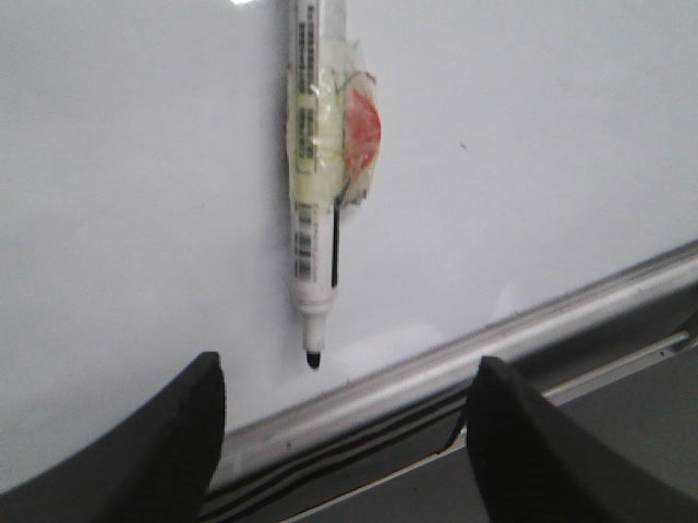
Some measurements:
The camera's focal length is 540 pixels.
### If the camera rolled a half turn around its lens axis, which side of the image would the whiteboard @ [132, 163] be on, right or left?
right

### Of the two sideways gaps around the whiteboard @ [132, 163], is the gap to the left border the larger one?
no

